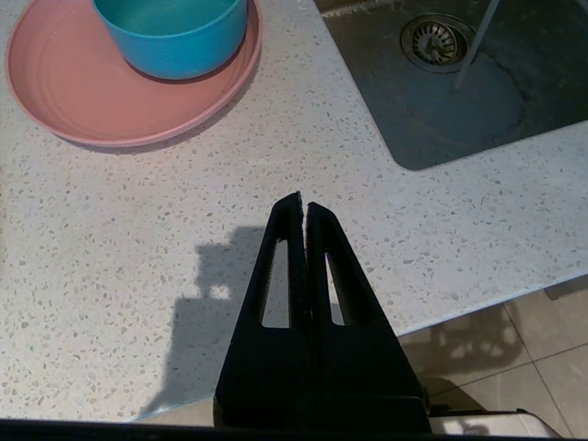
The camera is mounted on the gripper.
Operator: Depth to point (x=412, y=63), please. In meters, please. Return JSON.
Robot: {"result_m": 0.329}
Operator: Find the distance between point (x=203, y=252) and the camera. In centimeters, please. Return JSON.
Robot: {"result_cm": 26.3}
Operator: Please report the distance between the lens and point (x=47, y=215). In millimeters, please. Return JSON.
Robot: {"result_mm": 272}
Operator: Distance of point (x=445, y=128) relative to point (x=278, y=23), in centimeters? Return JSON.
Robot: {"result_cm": 16.2}
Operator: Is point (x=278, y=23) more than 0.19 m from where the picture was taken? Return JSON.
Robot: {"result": true}
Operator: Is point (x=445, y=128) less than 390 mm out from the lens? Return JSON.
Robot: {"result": true}
